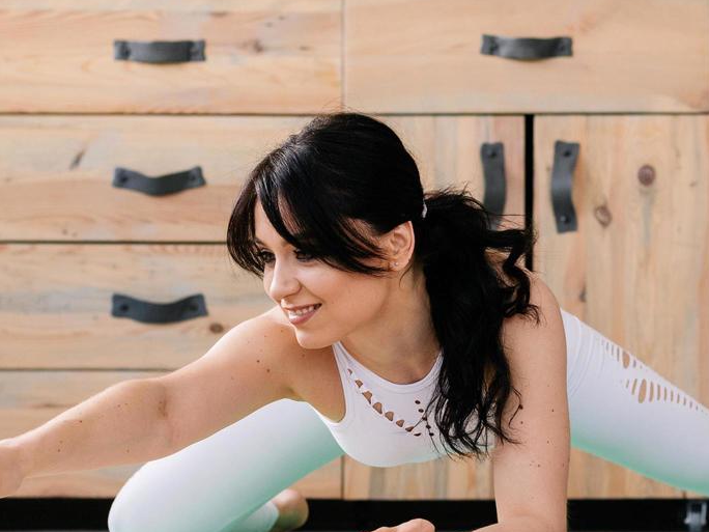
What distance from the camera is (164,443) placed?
5.28ft

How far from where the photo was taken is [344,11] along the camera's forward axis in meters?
2.82

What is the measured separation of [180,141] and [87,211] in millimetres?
227

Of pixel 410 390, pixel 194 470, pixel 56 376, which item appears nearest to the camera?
pixel 410 390

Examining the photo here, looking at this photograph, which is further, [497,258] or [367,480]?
[367,480]

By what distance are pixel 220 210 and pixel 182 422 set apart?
1230 mm

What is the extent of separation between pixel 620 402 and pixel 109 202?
127cm

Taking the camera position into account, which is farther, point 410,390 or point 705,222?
point 705,222

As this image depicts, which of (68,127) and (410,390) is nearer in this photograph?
(410,390)

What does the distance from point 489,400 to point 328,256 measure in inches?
10.2

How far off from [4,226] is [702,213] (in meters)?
1.37

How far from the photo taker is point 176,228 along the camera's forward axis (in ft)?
9.22

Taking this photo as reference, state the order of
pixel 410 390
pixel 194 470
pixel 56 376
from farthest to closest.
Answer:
pixel 56 376, pixel 194 470, pixel 410 390

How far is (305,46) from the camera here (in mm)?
2825

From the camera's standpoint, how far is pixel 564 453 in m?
1.57

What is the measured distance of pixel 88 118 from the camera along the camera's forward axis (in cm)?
282

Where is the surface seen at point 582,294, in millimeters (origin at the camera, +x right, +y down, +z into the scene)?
(448, 55, 2826)

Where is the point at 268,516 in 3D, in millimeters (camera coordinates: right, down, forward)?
(-135, 395, 2279)

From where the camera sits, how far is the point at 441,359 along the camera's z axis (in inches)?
65.3

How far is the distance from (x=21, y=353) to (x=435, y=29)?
1028 mm

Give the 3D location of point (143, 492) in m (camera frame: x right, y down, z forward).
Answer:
(-0.29, 0.31, 2.01)

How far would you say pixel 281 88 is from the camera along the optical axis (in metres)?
2.82

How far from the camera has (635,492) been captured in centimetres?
280
